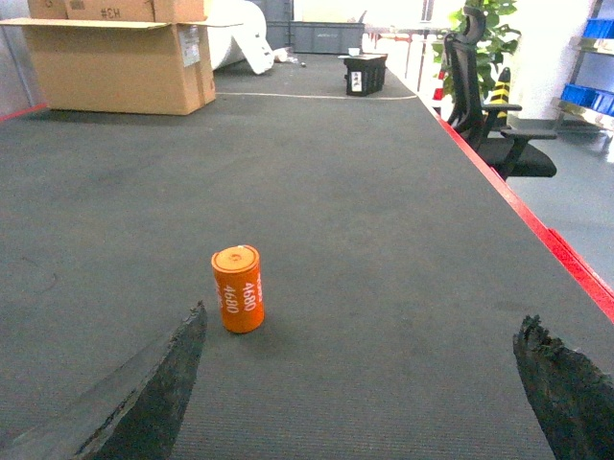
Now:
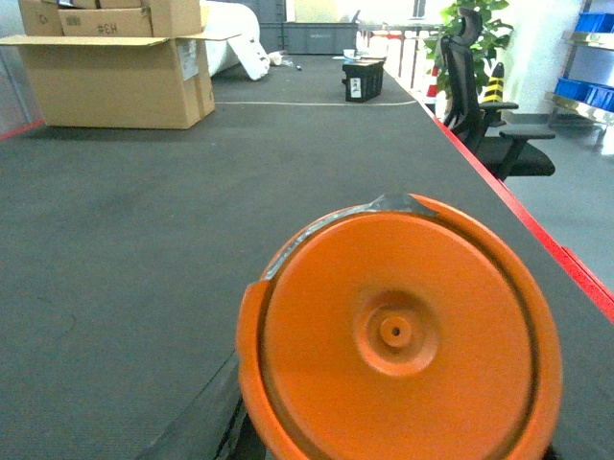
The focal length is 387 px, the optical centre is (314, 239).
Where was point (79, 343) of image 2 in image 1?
[58, 298]
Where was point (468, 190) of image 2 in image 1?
[460, 176]
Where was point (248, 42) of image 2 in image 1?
[254, 37]
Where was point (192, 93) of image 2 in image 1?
[192, 80]
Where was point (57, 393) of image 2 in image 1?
[31, 341]
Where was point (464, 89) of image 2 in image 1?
[467, 88]
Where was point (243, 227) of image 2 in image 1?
[232, 202]
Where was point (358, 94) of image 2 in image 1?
[359, 88]
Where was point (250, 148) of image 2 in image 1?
[247, 133]
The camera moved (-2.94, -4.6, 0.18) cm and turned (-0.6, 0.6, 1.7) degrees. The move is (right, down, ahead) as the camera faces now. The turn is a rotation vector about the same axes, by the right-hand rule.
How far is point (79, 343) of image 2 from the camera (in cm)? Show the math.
In image 1: (58, 298)
Lens distortion: small
With the camera's turn undone = (58, 298) rotated by (0.6, -0.6, -1.7) degrees = (54, 302)
Shift in y = 302 - 343 = -41 px
Pixels from centre = 302 - 239 = 63 px
Depth = (focal length * move down - pixels from centre * move ahead) / shift = (387 * (-4.6) - 63 * 0.18) / (-41) = (-1780.2 - 11.34) / (-41) = -1791.54 / (-41) = 43.7 cm
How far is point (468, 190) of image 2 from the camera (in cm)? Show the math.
In image 1: (460, 176)
Lens distortion: small
With the camera's turn undone = (460, 176) rotated by (0.6, -0.6, -1.7) degrees = (454, 168)
Shift in y = 168 - 190 = -22 px
Pixels from centre = 168 - 239 = -71 px
Depth = (focal length * move down - pixels from centre * move ahead) / shift = (387 * (-4.6) - (-71) * 0.18) / (-22) = (-1780.2 - (-12.78)) / (-22) = -1767.42 / (-22) = 80.3 cm
